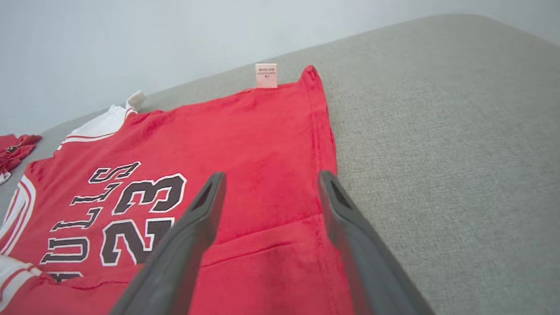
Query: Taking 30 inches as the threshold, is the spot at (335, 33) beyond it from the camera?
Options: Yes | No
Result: No
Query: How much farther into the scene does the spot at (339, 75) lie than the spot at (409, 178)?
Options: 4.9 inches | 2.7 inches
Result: 4.9 inches
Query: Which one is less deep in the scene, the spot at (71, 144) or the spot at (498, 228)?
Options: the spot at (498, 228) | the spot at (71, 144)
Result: the spot at (498, 228)
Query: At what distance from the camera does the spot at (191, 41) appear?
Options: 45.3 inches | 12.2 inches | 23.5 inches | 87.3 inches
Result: 23.5 inches
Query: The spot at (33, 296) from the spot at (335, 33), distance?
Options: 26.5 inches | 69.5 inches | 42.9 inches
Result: 26.5 inches
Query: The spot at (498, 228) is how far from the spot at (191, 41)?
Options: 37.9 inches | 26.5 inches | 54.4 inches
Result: 26.5 inches
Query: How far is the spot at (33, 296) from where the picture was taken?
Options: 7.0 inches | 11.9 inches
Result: 7.0 inches
